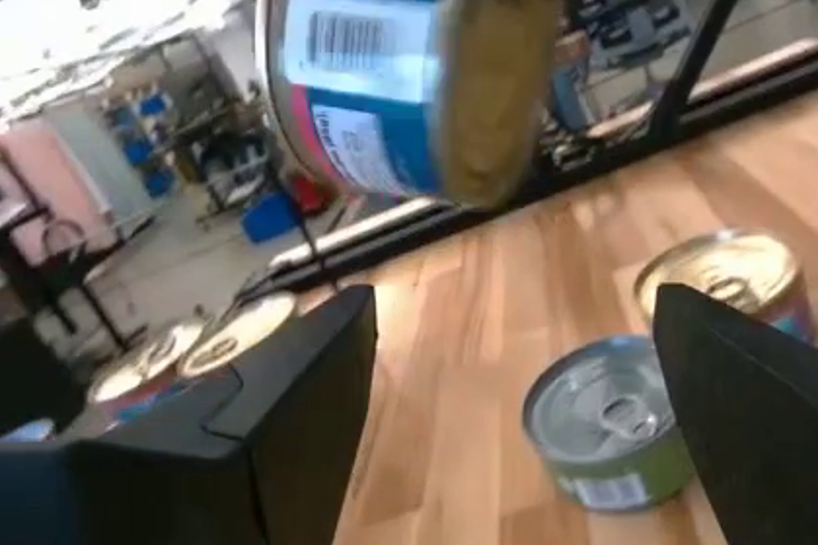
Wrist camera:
**Question:** To move the lid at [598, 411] away from the middle of the image, do I slide it right or left?
A: left B: right
**Answer:** B

**Question:** Would telling the robot to swing its gripper rightward in the camera frame send it toward it or away from it, with respect to the lid?
A: away from it B: toward it
**Answer:** B

